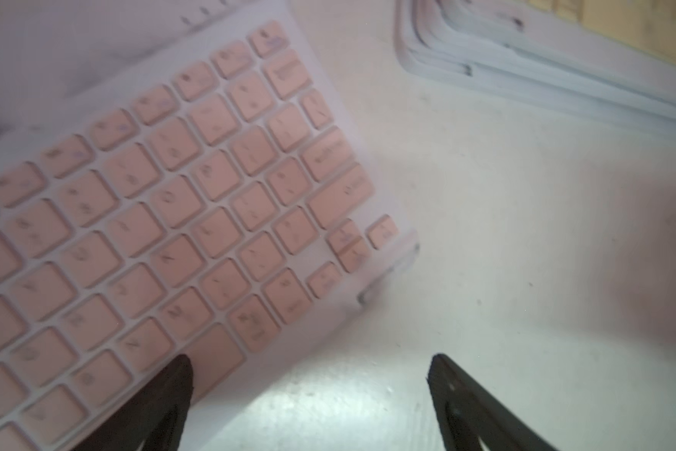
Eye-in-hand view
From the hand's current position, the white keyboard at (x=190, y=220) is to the left.
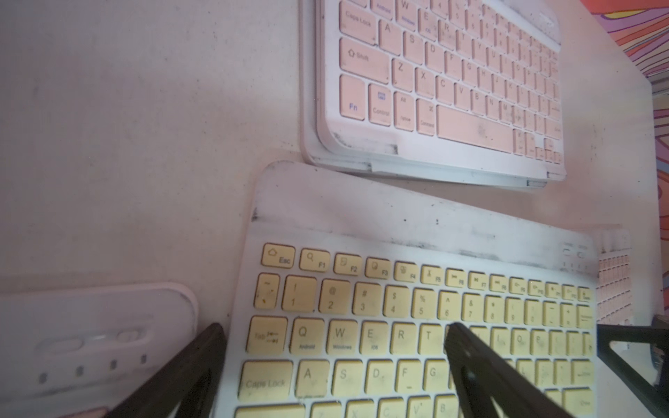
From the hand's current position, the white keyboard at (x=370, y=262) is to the right.
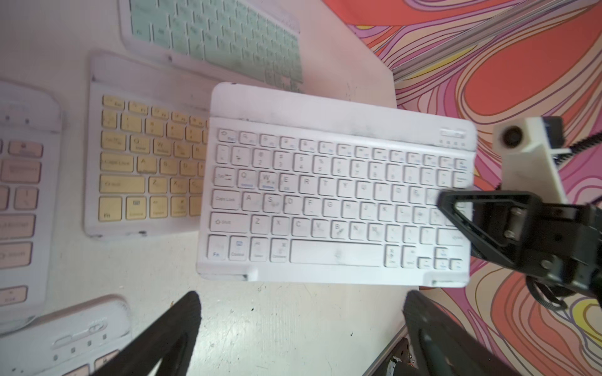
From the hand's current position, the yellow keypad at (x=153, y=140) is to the left.
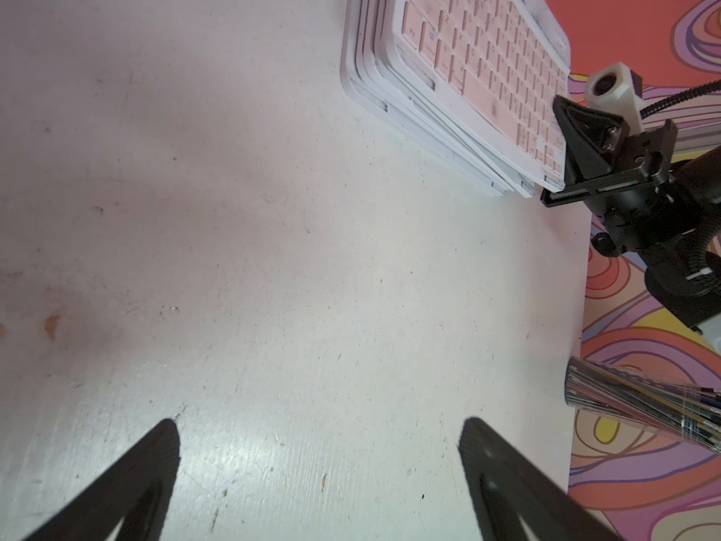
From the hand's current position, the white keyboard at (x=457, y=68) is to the right.
